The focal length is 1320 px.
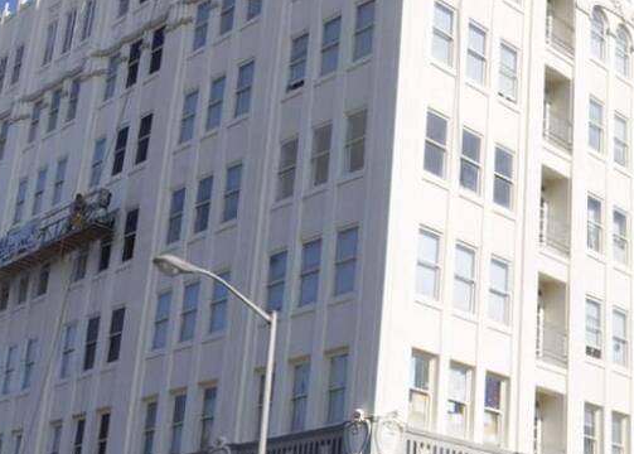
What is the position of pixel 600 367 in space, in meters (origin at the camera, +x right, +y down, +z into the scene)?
(8.69, 4.30, 40.49)

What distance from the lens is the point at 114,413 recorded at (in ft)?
139

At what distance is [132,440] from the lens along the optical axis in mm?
41097

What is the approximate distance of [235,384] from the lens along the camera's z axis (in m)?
37.7

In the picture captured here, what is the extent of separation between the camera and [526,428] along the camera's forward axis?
121ft

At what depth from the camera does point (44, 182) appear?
5161 cm

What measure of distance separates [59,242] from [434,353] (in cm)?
1679

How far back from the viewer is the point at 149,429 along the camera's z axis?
40993mm

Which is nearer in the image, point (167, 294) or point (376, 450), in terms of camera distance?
point (376, 450)

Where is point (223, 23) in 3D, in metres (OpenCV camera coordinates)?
(-3.17, -6.94, 44.93)

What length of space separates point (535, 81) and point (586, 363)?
8.81m

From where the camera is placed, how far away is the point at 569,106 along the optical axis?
1684 inches

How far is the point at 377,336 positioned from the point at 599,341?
1008 centimetres

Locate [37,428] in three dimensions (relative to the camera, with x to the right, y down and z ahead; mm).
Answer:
(-9639, 6923, 45732)

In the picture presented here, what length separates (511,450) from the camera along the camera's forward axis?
35.9 metres

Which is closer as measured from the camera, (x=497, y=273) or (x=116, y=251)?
(x=497, y=273)

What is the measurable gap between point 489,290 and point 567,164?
21.1 feet

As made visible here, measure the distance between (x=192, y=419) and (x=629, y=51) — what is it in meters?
19.9

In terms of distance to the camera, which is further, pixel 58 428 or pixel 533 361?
pixel 58 428

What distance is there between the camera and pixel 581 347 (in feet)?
131

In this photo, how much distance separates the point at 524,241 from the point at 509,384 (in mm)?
4328
